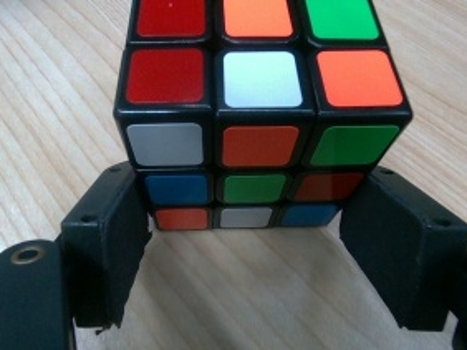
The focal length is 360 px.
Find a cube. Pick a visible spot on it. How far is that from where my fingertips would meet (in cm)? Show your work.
Where the fingertips would meet: at (238, 191), depth ≈ 11.2 cm
Cube: at (255, 80), depth ≈ 6.5 cm
Forward = object depth - fingertip depth = 6.5 - 11.2 = -4.7 cm
Right of the fingertips ≈ 0.0 cm
Down from the fingertips ≈ -2.3 cm
Distance = sqrt(forward^2 + right^2 + down^2) = sqrt((-4.7)^2 + 0.0^2 + (-2.3)^2) = 5.2 cm
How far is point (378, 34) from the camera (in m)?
0.071
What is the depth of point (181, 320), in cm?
10.0
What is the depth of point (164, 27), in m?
0.071
